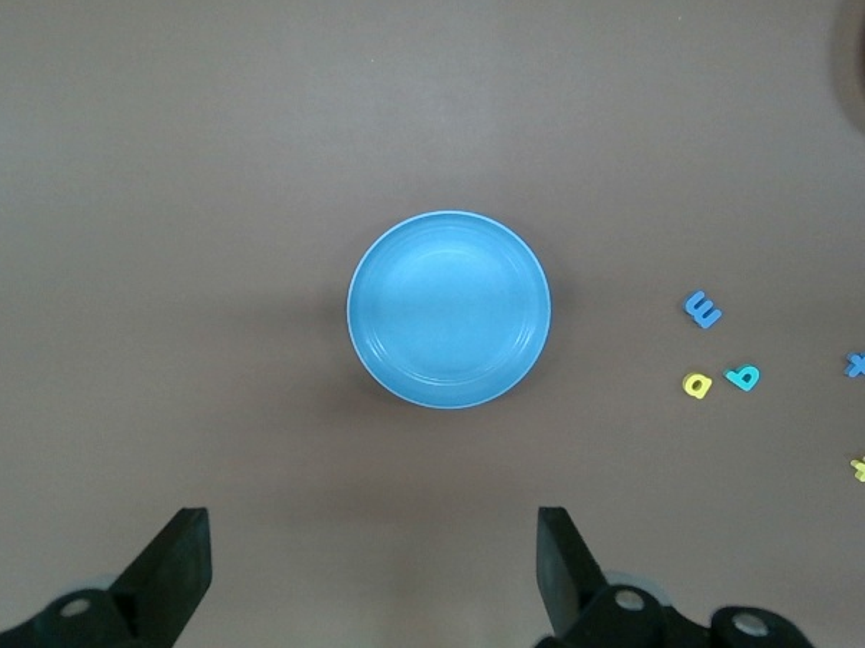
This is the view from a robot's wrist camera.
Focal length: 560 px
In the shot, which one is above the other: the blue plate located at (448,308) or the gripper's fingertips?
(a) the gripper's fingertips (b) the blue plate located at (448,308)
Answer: (b)
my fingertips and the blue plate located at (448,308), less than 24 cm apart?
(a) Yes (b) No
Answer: (b)
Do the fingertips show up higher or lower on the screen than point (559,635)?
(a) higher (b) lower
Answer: (a)
